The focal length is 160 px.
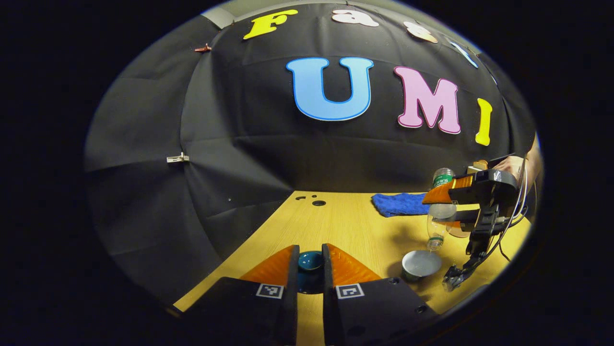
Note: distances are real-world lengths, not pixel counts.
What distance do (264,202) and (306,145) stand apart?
0.37 metres

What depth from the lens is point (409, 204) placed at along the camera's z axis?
45.6 centimetres

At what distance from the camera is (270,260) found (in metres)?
0.11

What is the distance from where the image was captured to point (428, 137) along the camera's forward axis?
45.9cm

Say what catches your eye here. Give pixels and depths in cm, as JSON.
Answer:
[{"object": "teacup lid", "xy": [310, 260], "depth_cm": 11.7}, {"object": "blue cloth", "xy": [399, 203], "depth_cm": 47.1}, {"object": "worktop", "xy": [345, 220], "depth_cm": 45.0}]

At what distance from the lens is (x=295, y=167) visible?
0.65m

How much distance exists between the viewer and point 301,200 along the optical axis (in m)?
0.64

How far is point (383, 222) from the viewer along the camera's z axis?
0.41 metres

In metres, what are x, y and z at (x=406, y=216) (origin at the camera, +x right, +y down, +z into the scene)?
(0.336, 0.161, 0.417)

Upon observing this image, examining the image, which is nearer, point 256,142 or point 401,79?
point 401,79

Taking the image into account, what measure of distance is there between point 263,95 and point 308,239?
1.979 feet

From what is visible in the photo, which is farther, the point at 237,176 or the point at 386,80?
the point at 237,176

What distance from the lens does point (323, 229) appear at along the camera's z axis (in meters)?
0.41

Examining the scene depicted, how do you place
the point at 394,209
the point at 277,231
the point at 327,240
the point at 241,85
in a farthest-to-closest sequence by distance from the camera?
the point at 241,85
the point at 394,209
the point at 277,231
the point at 327,240

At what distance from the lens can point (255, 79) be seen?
1.616ft

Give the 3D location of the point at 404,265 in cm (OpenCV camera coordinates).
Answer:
(17.6, 18.6, 18.5)

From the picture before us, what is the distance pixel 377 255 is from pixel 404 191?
0.45 m

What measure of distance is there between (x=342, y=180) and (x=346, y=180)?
0.056 ft
